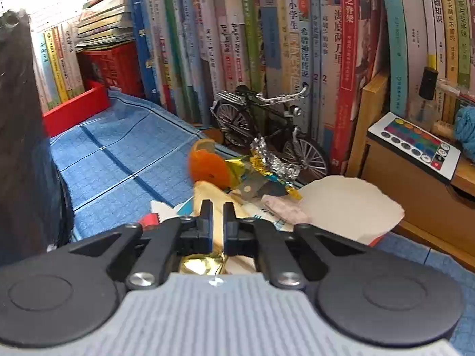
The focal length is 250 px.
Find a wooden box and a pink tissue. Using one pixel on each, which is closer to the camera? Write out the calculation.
Wooden box: at (423, 201), depth ≈ 16.7 cm
Pink tissue: at (282, 206), depth ≈ 21.8 cm
Depths: 16.7 < 21.8
Closer to the camera: wooden box
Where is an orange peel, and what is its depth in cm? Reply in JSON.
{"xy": [208, 165], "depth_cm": 26.7}
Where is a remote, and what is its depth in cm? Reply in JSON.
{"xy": [416, 147], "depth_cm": 15.4}
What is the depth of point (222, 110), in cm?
32.5
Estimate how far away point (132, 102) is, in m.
0.432
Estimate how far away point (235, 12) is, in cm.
26.2
